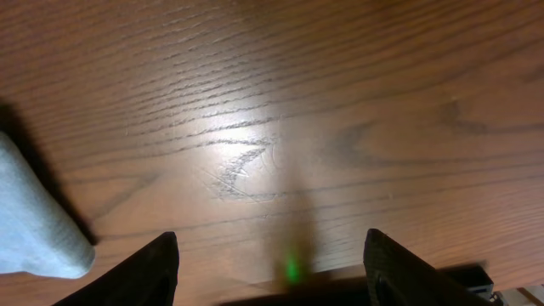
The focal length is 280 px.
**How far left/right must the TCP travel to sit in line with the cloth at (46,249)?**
Best guess: 7 in to the left.

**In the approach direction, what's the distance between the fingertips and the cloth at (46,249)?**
I'd say 3 in.

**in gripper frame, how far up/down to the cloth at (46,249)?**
Shift 3 in down.

